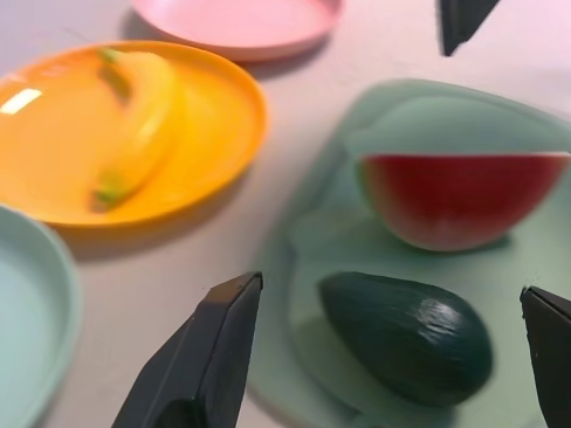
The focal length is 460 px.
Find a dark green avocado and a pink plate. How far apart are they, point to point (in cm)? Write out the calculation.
Dark green avocado: pixel (414, 333), depth: about 20.6 cm
Pink plate: pixel (253, 25), depth: about 44.4 cm
Offset in the image plane: about 29.4 cm
Depth offset = 44.4 - 20.6 = 23.8 cm
Distance = sqrt(offset in the image plane^2 + depth offset^2) = sqrt(29.4^2 + 23.8^2) = 37.8 cm
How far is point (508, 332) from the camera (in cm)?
27.1
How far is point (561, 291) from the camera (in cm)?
28.9
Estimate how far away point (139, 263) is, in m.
0.288
